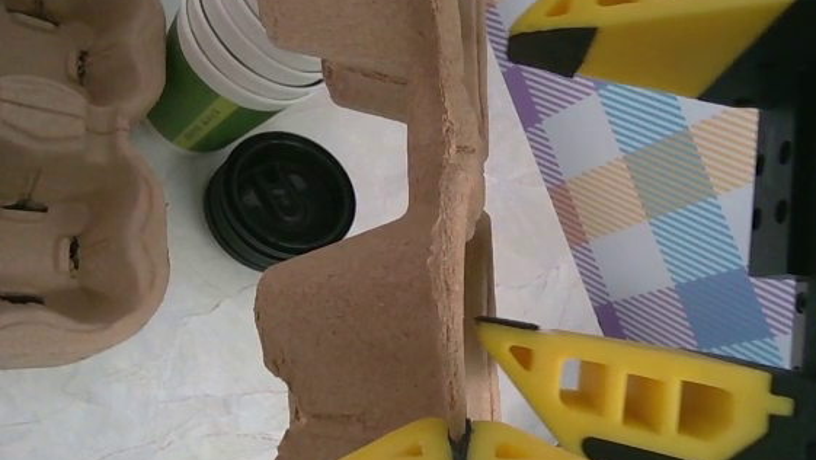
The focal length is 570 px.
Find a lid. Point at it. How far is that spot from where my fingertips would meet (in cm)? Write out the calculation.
Where the fingertips would meet: pixel (462, 454), depth ≈ 9.3 cm
Lid: pixel (280, 200), depth ≈ 38.0 cm
Ahead = object depth − fingertip depth = 38.0 − 9.3 = 28.7 cm
Right of the fingertips ≈ -11.9 cm
Down from the fingertips ≈ -6.0 cm
Distance = √(ahead² + right² + down²) = √(28.7² + (-11.9)² + (-6.0)²) = 31.6 cm
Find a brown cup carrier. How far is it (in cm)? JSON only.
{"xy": [82, 21], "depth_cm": 30.4}
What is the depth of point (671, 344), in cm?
73.3
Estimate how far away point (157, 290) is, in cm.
26.6
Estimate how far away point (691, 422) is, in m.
0.116
